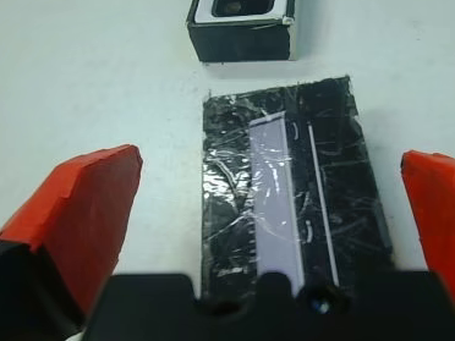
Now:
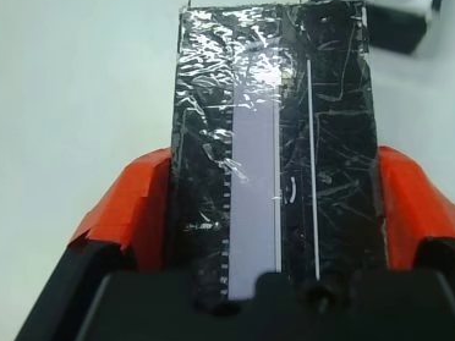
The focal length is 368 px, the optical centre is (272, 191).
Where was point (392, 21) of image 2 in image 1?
[260, 35]
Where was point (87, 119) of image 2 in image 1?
[25, 178]
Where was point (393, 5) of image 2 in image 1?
[257, 22]
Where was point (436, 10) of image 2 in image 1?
[293, 18]
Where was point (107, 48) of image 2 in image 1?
[37, 118]
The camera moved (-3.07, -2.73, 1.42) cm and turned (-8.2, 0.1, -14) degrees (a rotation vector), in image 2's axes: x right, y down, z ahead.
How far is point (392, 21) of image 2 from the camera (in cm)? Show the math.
Match in image 1: (260, 35)
Lens distortion: small
Without the rotation = (260, 35) rotated by (8.2, -0.1, 14) degrees = (306, -29)
Shift in x = 306 - 392 = -86 px
Pixels from centre = 306 - 272 = 34 px
Depth = (focal length * move right - pixels from centre * move ahead) / shift = (368 * (-3.07) - 34 * 1.42) / (-86) = (-1129.76 - 48.28) / (-86) = -1178.04 / (-86) = 13.7 cm
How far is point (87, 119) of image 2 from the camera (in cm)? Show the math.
Match in image 1: (25, 178)
Lens distortion: small
Without the rotation = (25, 178) rotated by (8.2, -0.1, 14) degrees = (35, 63)
Shift in y = 63 - 119 = -56 px
Pixels from centre = 63 - 191 = -128 px
Depth = (focal length * move down - pixels from centre * move ahead) / shift = (368 * (-2.73) - (-128) * 1.42) / (-56) = (-1004.64 - (-181.76)) / (-56) = -822.88 / (-56) = 14.7 cm
